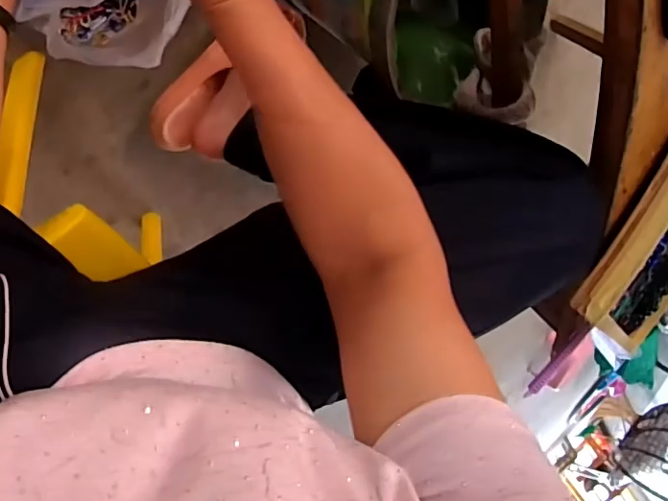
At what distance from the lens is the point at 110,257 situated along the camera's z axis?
0.500 meters

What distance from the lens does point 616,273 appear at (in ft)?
1.815

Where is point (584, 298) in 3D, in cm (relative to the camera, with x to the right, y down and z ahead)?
(26.3, 5.6, 56.8)

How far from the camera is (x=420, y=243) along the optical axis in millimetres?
377

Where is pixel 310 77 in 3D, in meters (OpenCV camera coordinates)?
(-0.012, -0.107, 0.360)

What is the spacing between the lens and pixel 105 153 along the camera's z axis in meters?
0.742

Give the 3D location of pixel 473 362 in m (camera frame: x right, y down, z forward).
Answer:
(0.087, 0.067, 0.345)

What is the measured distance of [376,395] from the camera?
0.334 metres

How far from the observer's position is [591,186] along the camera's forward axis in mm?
576

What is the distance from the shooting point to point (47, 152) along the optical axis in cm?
69.8

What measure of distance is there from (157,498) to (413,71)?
1.793 feet

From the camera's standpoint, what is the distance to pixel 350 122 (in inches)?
14.43

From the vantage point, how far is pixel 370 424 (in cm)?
32.6
